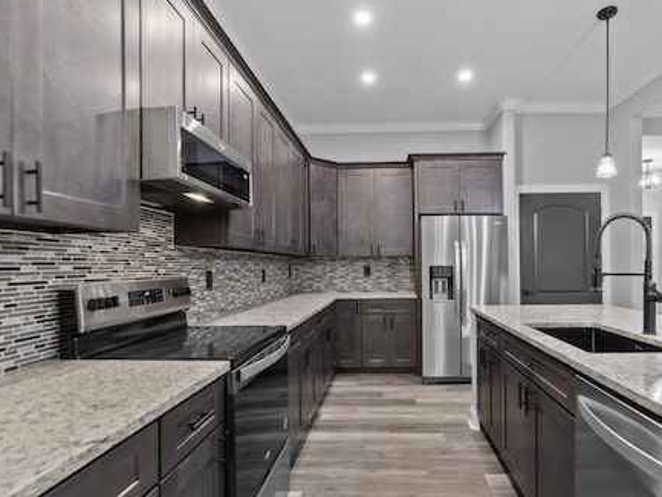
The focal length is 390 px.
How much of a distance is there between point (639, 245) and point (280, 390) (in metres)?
4.04

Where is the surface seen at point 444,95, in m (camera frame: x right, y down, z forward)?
(1.18, -1.55, 3.87)

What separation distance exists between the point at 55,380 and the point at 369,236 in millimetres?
3569

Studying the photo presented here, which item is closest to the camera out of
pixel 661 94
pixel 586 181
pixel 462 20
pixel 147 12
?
pixel 147 12

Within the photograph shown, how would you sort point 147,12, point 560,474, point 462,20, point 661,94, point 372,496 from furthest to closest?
point 661,94 > point 462,20 > point 372,496 > point 147,12 > point 560,474

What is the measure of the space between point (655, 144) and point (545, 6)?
375 centimetres

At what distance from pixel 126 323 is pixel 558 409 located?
1.79m

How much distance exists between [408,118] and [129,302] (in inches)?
146

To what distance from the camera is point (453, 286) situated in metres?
3.88

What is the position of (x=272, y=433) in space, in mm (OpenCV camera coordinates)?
(-254, 871, 1851)

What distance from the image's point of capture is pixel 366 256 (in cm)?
459

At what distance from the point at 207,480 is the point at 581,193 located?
4.28 metres

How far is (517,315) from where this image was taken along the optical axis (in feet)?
7.37

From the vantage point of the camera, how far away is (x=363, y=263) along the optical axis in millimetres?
4820

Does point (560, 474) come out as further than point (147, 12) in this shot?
No

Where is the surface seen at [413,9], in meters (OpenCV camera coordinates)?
(0.58, -1.59, 2.59)

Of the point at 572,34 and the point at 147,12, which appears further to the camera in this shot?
the point at 572,34

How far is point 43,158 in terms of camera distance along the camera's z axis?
1142 mm

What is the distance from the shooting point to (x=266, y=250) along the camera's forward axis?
3.01m

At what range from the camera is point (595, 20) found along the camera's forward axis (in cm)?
258

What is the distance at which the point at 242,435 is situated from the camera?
4.91ft

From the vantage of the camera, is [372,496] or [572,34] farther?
[572,34]

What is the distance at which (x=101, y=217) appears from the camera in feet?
4.43
